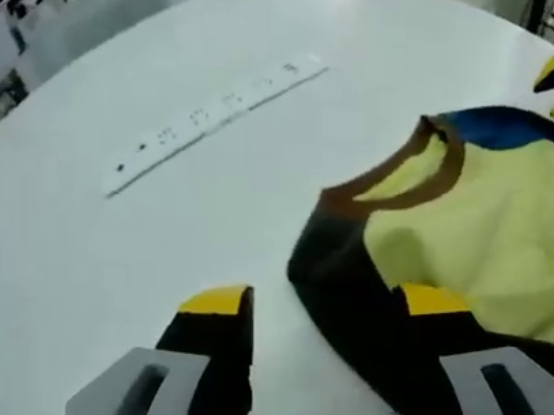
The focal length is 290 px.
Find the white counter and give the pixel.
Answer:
(79, 255)

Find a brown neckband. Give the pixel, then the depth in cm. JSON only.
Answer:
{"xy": [399, 180], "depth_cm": 20.8}

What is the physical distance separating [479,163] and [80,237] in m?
0.38

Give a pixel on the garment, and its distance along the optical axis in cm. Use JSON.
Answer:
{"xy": [515, 234], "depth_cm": 14.1}

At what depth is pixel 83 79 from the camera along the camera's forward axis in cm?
46.5

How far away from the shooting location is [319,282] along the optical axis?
16.7 centimetres

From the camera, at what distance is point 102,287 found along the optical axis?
20.8 cm

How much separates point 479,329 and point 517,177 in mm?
184

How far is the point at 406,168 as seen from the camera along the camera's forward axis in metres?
0.21

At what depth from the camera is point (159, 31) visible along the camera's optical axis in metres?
0.51

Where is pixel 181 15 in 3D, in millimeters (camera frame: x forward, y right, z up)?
(554, -249, 441)

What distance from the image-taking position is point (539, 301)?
101 millimetres

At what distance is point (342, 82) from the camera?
0.970 ft

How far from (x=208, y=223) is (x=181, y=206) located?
1.35 inches

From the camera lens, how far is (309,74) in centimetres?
31.3

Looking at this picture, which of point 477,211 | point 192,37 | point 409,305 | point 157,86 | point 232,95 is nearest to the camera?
point 409,305

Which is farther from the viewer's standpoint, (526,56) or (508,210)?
(526,56)

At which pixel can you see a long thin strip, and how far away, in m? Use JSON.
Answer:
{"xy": [215, 119], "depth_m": 0.295}

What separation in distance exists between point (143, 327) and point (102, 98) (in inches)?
14.73

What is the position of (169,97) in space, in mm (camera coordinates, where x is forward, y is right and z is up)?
(339, -145, 137)

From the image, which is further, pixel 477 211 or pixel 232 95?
pixel 232 95
